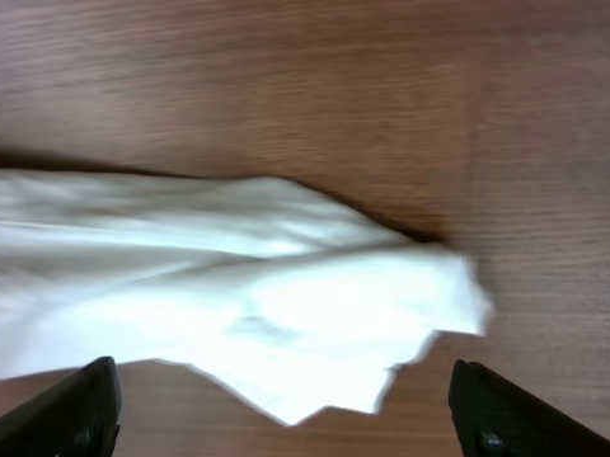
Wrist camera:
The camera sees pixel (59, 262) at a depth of 21.5 cm.
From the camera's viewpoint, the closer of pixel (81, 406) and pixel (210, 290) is pixel (81, 406).
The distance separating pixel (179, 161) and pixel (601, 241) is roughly 20.3 cm.
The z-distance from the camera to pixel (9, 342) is 23.6 cm.
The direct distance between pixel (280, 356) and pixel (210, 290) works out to 5.6 cm.
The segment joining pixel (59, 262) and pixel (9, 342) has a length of 6.8 cm.
